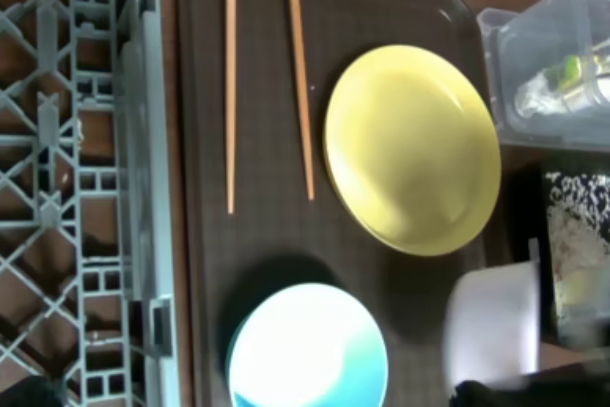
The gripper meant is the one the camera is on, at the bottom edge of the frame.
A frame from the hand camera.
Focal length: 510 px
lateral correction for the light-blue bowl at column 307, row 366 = right
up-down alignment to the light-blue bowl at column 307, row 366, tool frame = down by 0.196 metres
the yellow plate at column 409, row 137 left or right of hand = right
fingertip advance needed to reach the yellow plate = 0.373 metres
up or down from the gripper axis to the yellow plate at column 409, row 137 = down
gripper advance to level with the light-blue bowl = 0.232 metres
